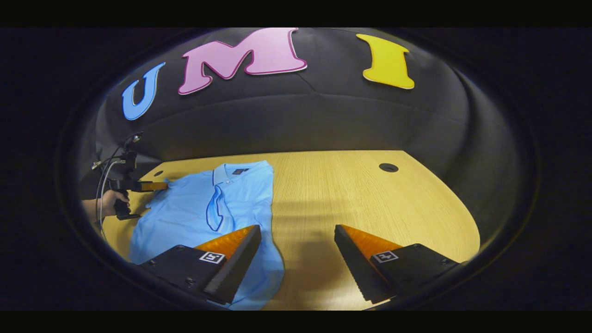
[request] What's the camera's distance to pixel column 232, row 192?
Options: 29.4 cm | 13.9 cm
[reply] 29.4 cm
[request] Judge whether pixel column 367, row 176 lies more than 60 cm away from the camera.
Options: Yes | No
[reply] No
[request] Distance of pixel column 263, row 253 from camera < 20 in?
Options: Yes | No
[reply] Yes
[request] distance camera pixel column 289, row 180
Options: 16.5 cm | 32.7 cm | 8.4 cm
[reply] 32.7 cm
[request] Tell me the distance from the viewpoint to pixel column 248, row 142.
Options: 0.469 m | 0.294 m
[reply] 0.469 m
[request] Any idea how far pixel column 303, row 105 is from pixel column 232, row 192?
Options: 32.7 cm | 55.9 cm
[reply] 32.7 cm
